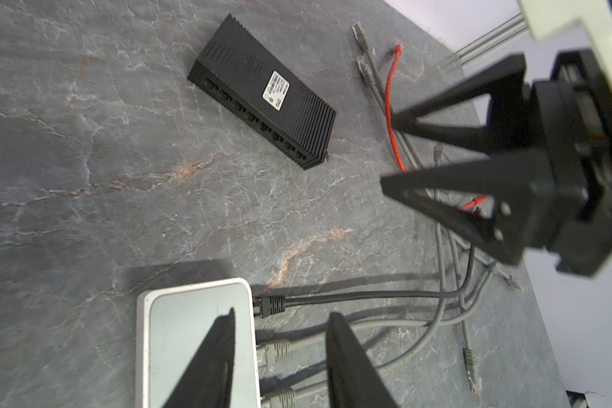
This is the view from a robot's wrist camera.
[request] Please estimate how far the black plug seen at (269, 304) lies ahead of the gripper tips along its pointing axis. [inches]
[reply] 3.4 inches
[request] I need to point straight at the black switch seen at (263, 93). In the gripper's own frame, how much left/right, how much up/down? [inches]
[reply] left by 0.3 inches, up by 1.2 inches
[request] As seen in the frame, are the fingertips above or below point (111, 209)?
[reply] below
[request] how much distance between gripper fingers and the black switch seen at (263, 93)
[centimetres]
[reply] 19.8 centimetres
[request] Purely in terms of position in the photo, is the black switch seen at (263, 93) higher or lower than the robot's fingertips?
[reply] higher
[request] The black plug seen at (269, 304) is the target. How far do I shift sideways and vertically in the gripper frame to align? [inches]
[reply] left by 0.1 inches, down by 3.7 inches
